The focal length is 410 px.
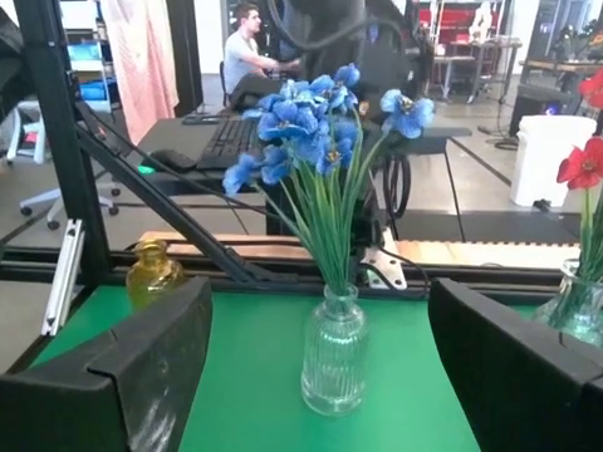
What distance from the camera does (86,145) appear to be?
490mm

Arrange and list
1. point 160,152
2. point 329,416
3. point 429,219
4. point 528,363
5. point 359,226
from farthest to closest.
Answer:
point 429,219, point 160,152, point 359,226, point 329,416, point 528,363

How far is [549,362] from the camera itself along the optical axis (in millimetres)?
66

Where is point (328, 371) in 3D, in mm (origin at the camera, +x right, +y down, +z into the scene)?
(25, 135, 377)

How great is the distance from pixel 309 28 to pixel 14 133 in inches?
104.58

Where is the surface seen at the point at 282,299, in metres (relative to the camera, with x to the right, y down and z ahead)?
(-0.027, 0.102, 0.563)

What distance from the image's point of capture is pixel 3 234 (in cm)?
242.7

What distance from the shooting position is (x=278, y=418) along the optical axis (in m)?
0.39

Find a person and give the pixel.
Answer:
(244,52)

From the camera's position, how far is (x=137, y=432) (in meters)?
0.07

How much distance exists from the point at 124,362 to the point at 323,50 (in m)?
0.36

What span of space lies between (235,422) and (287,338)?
12.8 centimetres

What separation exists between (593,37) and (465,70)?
118.6 cm

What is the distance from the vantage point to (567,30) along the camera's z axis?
388.2 cm

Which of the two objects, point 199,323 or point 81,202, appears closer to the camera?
point 199,323

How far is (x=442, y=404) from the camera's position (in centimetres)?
41.0

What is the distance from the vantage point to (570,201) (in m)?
3.11
